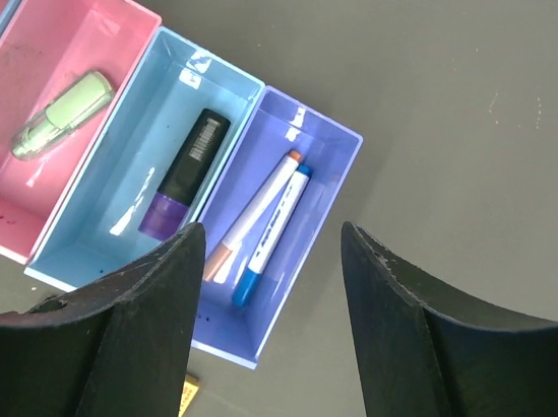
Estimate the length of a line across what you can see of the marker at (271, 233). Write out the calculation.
Actual size ≈ 12.3 cm
Edge pixels: (237, 305), (305, 165)
Size in the image = sqrt((305 - 237)^2 + (305 - 165)^2) = 156 px
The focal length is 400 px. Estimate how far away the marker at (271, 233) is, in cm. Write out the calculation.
Depth = focal length * actual size / size in the image = 400 * 12.3 / 156 = 31.5 cm
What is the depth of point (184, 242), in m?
0.118
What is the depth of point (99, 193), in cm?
29.9
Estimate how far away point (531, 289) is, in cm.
37.1
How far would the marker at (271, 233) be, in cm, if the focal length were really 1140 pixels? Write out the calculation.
Depth = focal length * actual size / size in the image = 1140 * 12.3 / 156 = 89.9 cm
